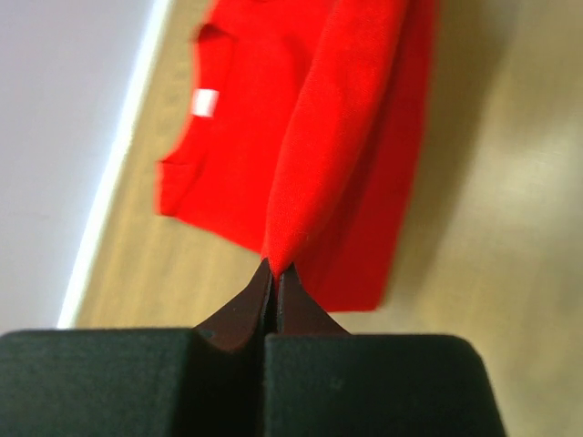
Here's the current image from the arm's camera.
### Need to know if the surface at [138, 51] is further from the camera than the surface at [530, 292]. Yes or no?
yes

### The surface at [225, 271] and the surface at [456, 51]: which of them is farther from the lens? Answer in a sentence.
The surface at [225, 271] sits farther back.

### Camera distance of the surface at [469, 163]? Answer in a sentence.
It's about 8.7 in away.

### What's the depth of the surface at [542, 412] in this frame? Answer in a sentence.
It's about 7.3 in away.

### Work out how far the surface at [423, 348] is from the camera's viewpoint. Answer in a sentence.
The depth is 1.3 in.

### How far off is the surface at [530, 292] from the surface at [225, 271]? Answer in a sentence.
They're about 9.0 in apart.

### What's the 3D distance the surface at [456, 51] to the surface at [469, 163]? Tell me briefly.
Roughly 3.0 in in a straight line.

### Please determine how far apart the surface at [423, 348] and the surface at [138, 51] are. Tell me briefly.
Best guess: 20.2 in.

